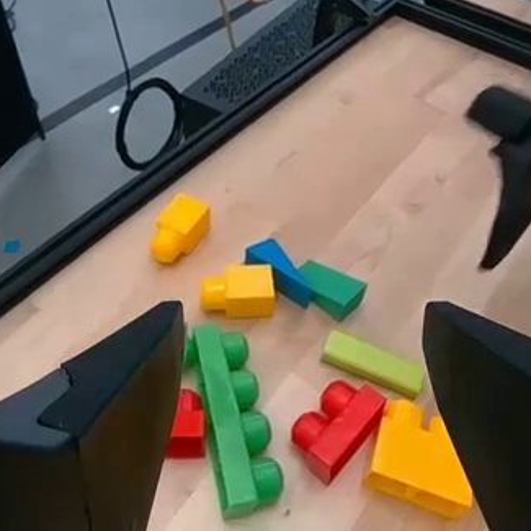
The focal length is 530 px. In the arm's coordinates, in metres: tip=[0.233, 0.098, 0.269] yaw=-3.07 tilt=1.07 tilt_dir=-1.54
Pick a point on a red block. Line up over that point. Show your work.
Red block: at (329, 433)
Spot straight below the gripper: below the image
Error right in the image: about 0.054 m
Error up in the image: about 0.077 m
Image right, in the arm's axes = (cos(yaw), sin(yaw)) = (cos(-3.07), sin(-3.07)) = (-0.997, -0.072)
Image up, in the arm's axes = (-sin(yaw), cos(yaw)) = (0.072, -0.997)
Move = error right * image right + error up * image up = 0.054 * (-0.997, -0.072) + 0.077 * (0.072, -0.997) = (-0.048, -0.081) m
Target = tip + move = (0.233, 0.098) + (-0.048, -0.081) = (0.185, 0.017) m
Distance to move = sqrt((-0.048)^2 + (-0.081)^2) = 0.094 m
Lined up already (within 0.02 m)? 0.094 >= 0.02, so no
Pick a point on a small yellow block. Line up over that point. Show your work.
Small yellow block: at (239, 293)
Spot straight below the gripper: below the image
Error right in the image: about -0.008 m
Error up in the image: about 0.185 m
Image right, in the arm's axes = (cos(yaw), sin(yaw)) = (cos(-3.07), sin(-3.07)) = (-0.997, -0.072)
Image up, in the arm's axes = (-sin(yaw), cos(yaw)) = (0.072, -0.997)
Move = error right * image right + error up * image up = -0.008 * (-0.997, -0.072) + 0.185 * (0.072, -0.997) = (0.021, -0.184) m
Target = tip + move = (0.233, 0.098) + (0.021, -0.184) = (0.254, -0.086) m
Distance to move = sqrt(0.021^2 + (-0.184)^2) = 0.185 m
Lined up already (within 0.02 m)? 0.185 >= 0.02, so no
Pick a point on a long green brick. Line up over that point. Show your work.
Long green brick: at (355, 356)
Spot straight below the gripper: below the image
Error right in the image: about 0.081 m
Error up in the image: about 0.142 m
Image right, in the arm's axes = (cos(yaw), sin(yaw)) = (cos(-3.07), sin(-3.07)) = (-0.997, -0.072)
Image up, in the arm's axes = (-sin(yaw), cos(yaw)) = (0.072, -0.997)
Move = error right * image right + error up * image up = 0.081 * (-0.997, -0.072) + 0.142 * (0.072, -0.997) = (-0.071, -0.147) m
Target = tip + move = (0.233, 0.098) + (-0.071, -0.147) = (0.162, -0.049) m
Distance to move = sqrt((-0.071)^2 + (-0.147)^2) = 0.163 m
Lined up already (within 0.02 m)? 0.163 >= 0.02, so no
